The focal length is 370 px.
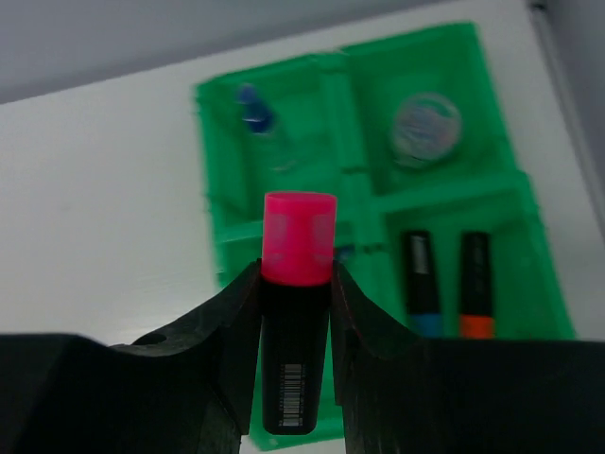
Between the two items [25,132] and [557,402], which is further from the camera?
[25,132]

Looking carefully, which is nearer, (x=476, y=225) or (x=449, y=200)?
(x=449, y=200)

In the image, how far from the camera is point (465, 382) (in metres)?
0.03

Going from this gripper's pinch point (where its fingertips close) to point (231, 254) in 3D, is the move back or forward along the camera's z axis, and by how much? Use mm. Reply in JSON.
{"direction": "forward", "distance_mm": 149}

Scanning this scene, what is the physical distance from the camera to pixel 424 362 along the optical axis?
0.106ft

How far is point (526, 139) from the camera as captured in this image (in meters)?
0.36

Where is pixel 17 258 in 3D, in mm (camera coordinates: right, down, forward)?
(-331, 39, 413)

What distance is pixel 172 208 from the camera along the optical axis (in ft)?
1.31

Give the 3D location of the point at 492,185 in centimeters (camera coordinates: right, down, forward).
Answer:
(13.8, -2.9, 28.1)

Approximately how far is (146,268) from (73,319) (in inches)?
3.73

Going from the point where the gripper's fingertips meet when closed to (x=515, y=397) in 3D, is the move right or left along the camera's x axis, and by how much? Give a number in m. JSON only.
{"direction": "right", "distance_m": 0.023}

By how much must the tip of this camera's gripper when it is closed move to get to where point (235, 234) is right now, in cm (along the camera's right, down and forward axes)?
(-5.5, -1.1, 15.0)

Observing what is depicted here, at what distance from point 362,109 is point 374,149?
0.05m

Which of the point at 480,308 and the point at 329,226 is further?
the point at 480,308

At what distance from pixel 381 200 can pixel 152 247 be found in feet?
0.82

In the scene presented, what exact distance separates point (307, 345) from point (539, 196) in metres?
0.32

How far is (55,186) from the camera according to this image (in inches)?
16.79

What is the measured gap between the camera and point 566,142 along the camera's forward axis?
359 millimetres

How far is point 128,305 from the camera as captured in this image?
38.3 centimetres

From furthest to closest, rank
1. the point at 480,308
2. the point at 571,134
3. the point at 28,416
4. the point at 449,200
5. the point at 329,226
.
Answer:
the point at 571,134 → the point at 480,308 → the point at 449,200 → the point at 329,226 → the point at 28,416

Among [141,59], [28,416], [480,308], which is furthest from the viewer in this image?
[141,59]

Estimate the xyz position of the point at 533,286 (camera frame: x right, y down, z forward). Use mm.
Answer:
(177, 49, 292)

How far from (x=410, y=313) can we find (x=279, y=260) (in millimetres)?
245

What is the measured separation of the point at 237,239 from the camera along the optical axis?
0.973 ft

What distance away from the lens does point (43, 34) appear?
0.37m

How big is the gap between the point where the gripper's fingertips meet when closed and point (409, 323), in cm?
22.0

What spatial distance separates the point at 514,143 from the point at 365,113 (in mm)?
151
